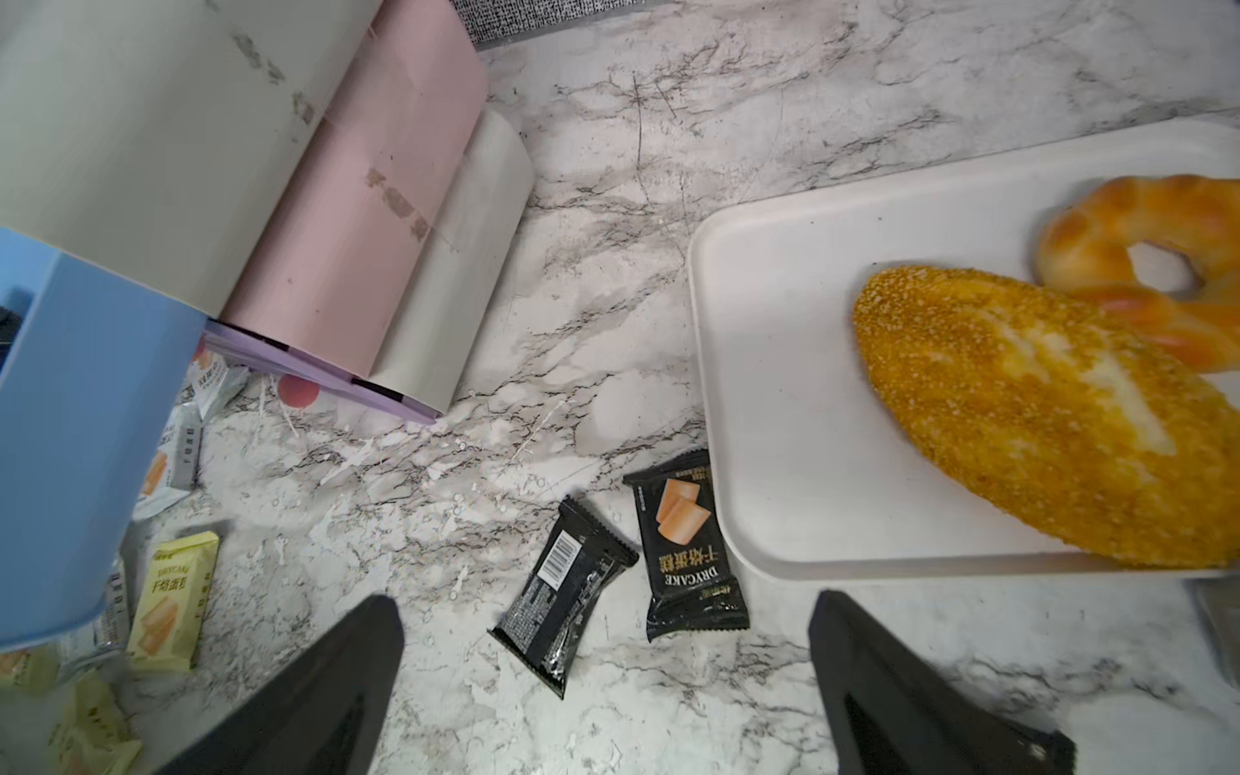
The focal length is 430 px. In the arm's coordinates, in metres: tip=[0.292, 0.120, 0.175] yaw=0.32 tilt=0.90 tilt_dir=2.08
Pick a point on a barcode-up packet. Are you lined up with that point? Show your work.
Barcode-up packet: at (564, 598)
Where the gripper would land if lowered vertically: (671, 599)
Gap right in the image ≈ -0.060 m
Gap up in the image ≈ -0.001 m
Image right, in the arm's axes = (cos(yaw), sin(yaw)) = (cos(0.32), sin(0.32)) = (0.949, 0.315)
Image up, in the arm's axes = (-sin(yaw), cos(yaw)) = (-0.315, 0.949)
Move = gap right * image right + gap up * image up = -0.060 * (0.949, 0.315) + (-0.001) * (-0.315, 0.949) = (-0.057, -0.020) m
Goal = tip + move = (0.292, 0.120) + (-0.057, -0.020) = (0.235, 0.100) m
Distance to move = sqrt((-0.057)^2 + (-0.020)^2) = 0.060 m
Lined up (within 0.02 m)? 0.060 >= 0.02, so no
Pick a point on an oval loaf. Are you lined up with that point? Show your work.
Oval loaf: at (1047, 416)
Where the gripper would land if lowered vertically: (671, 599)
Gap right in the image ≈ 0.159 m
Gap up in the image ≈ 0.066 m
Image right, in the arm's axes = (cos(yaw), sin(yaw)) = (cos(0.32), sin(0.32)) = (0.949, 0.315)
Image up, in the arm's axes = (-sin(yaw), cos(yaw)) = (-0.315, 0.949)
Move = gap right * image right + gap up * image up = 0.159 * (0.949, 0.315) + 0.066 * (-0.315, 0.949) = (0.130, 0.113) m
Goal = tip + move = (0.292, 0.120) + (0.130, 0.113) = (0.422, 0.233) m
Distance to move = sqrt(0.130^2 + 0.113^2) = 0.172 m
Lined up (within 0.02 m)? 0.172 >= 0.02, so no
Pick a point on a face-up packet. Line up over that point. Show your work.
Face-up packet: at (691, 556)
Where the gripper would land if lowered vertically: (671, 599)
Gap right in the image ≈ 0.011 m
Gap up in the image ≈ 0.020 m
Image right, in the arm's axes = (cos(yaw), sin(yaw)) = (cos(0.32), sin(0.32)) = (0.949, 0.315)
Image up, in the arm's axes = (-sin(yaw), cos(yaw)) = (-0.315, 0.949)
Move = gap right * image right + gap up * image up = 0.011 * (0.949, 0.315) + 0.020 * (-0.315, 0.949) = (0.004, 0.022) m
Goal = tip + move = (0.292, 0.120) + (0.004, 0.022) = (0.296, 0.142) m
Distance to move = sqrt(0.004^2 + 0.022^2) = 0.022 m
Already lined up (within 0.02 m)? 0.022 >= 0.02, so no
